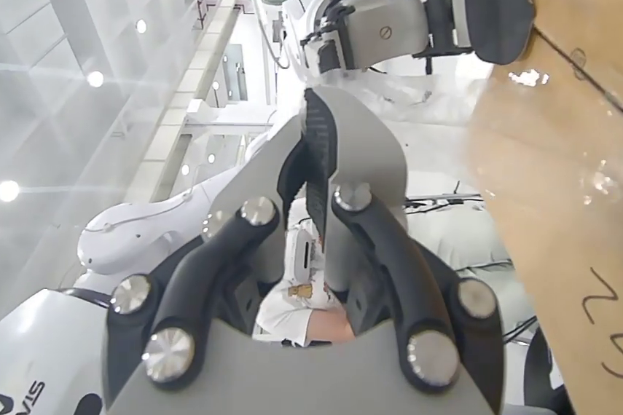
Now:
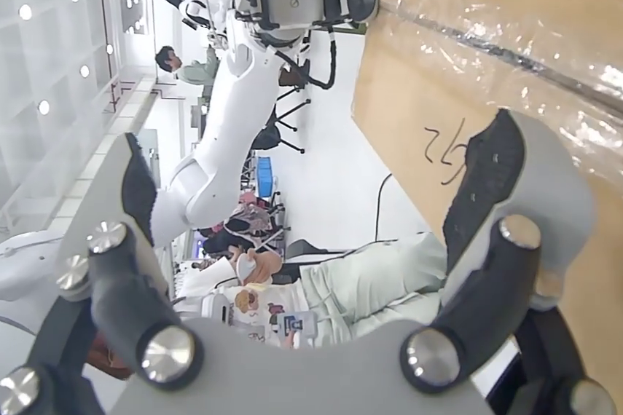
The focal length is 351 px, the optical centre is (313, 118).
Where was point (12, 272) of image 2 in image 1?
[111, 250]
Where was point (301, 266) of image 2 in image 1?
hidden
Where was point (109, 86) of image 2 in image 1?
[196, 3]
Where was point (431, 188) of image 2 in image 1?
[580, 360]
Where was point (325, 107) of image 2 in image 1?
hidden
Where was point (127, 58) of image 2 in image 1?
out of view
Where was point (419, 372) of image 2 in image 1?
on the gripper
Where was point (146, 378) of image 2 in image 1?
on the gripper
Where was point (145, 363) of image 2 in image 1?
on the gripper
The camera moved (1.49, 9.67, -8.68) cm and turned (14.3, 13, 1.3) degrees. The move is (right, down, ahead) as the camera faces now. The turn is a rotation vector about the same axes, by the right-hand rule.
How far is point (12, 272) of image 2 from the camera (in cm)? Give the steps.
Same point in image 1: (111, 250)
Lens distortion: too large to triangulate
Depth by eye ~ 44.5 cm
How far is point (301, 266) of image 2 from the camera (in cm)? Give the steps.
Same point in image 1: hidden, so can't triangulate
Depth by eye ~ 120.5 cm
